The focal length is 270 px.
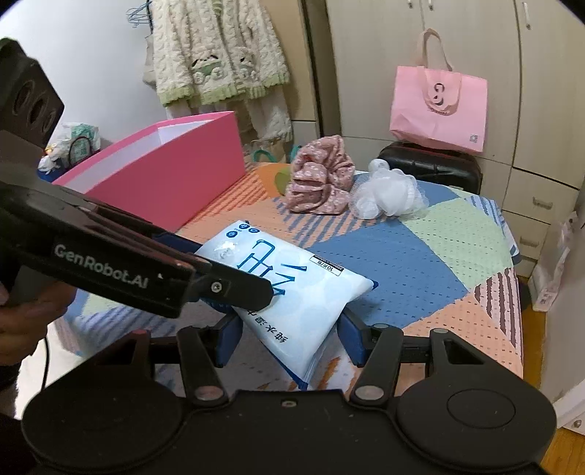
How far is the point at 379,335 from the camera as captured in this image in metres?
0.097

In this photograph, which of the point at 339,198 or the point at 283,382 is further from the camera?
the point at 339,198

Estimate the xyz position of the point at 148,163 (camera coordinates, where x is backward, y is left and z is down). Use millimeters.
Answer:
(-255, 151, -98)

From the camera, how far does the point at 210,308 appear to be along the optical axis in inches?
8.56

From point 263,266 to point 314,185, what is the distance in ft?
0.518

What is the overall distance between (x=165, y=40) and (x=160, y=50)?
0.044 metres

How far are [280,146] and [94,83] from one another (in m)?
1.054

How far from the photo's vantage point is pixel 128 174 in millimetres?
236

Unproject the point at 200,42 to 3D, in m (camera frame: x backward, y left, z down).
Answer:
(-0.718, 0.312, -0.759)

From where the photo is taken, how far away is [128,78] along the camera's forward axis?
1039 millimetres

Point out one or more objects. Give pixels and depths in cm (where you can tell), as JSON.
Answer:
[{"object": "white mesh bath puff", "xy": [388, 194]}, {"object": "pink open box", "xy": [165, 172], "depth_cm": 27.9}, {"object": "pink floral cloth", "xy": [322, 181], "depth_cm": 27.6}, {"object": "knitted garment", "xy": [219, 55], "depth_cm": 77.7}]

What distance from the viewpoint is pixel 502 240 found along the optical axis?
232 mm

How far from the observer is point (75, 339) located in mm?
196

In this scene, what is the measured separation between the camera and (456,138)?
64.5 centimetres

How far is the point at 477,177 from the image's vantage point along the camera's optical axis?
0.642 meters

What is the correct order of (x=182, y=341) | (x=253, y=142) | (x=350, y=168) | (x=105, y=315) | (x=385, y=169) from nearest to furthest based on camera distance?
(x=182, y=341) < (x=105, y=315) < (x=385, y=169) < (x=350, y=168) < (x=253, y=142)

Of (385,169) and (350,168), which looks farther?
(350,168)

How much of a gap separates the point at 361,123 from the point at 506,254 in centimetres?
87.5
